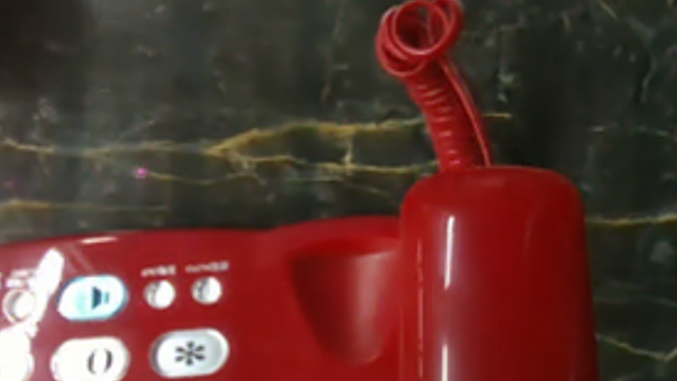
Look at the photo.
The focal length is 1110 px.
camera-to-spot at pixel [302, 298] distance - 36.5 centimeters
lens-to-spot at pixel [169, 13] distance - 39.7 centimeters
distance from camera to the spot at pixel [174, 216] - 39.8 centimeters
